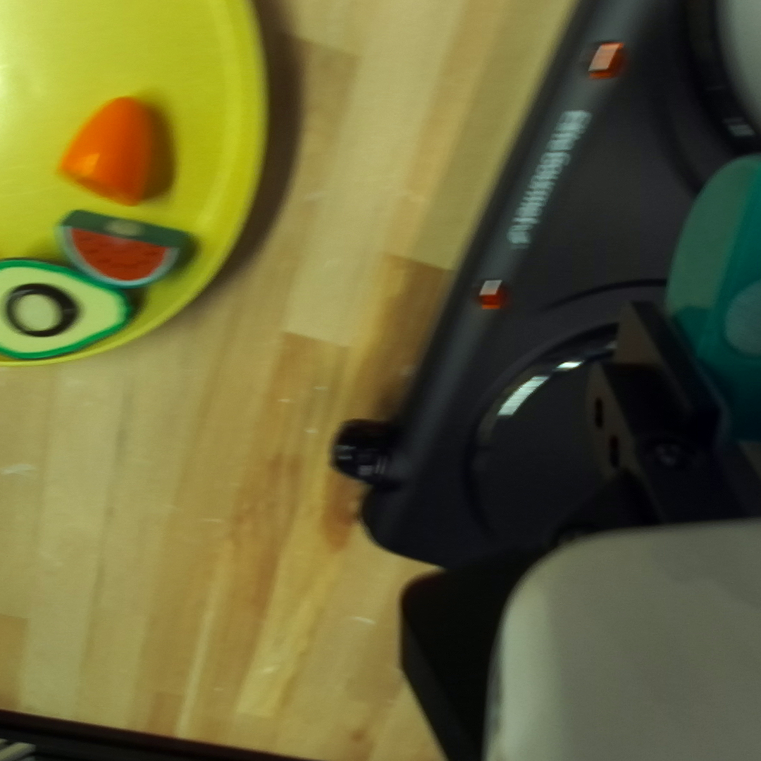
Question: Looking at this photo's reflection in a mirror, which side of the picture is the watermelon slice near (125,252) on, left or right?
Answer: right

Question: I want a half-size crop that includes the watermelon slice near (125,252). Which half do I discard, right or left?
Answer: right

